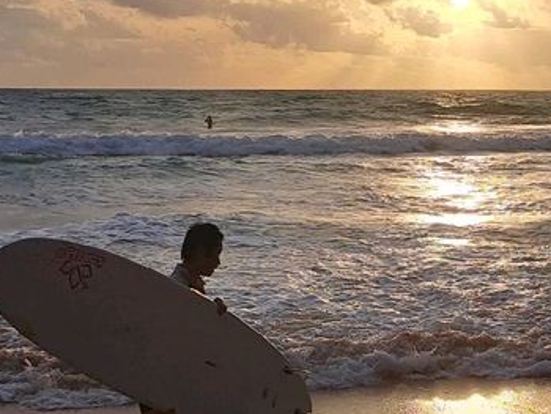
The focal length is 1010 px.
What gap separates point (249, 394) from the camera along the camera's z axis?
15.5ft

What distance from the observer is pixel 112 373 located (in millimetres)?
4501

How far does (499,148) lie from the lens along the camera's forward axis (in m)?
36.7

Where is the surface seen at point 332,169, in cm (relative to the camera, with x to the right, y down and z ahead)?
(151, -100, 2679)

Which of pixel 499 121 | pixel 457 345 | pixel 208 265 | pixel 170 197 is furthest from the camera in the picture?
pixel 499 121

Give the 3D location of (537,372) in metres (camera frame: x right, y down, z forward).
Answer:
(2.11, 1.33, 8.33)

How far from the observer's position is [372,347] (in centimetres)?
856

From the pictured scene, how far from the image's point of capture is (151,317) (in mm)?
4630

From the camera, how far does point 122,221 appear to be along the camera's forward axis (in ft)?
50.5

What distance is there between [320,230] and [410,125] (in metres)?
34.7

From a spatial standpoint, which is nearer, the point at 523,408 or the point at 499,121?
the point at 523,408

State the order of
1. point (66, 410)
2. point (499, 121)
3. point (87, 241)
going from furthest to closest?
point (499, 121) > point (87, 241) > point (66, 410)

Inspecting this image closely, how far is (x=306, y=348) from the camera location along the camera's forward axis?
8532mm

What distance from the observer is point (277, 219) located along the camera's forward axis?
636 inches

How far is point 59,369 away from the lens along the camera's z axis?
7.68 metres

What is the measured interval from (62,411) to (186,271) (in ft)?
9.18

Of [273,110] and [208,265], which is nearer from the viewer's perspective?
[208,265]

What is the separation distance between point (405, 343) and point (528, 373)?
1.03 meters

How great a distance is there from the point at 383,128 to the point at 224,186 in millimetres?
25229

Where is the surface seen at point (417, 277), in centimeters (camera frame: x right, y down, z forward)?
(161, 80, 1158)

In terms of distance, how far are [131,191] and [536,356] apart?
516 inches

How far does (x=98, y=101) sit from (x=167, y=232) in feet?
174
